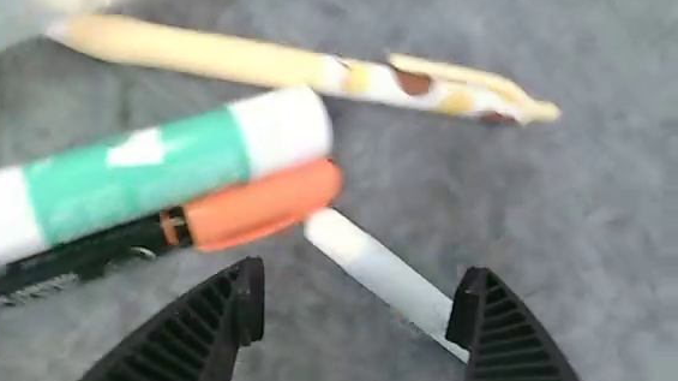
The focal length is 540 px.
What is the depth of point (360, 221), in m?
0.16
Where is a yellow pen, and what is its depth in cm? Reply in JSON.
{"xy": [294, 69], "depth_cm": 14.9}
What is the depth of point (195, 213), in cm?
13.4
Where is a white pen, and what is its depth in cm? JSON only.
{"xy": [390, 284], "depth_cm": 16.1}
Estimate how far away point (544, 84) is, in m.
0.18
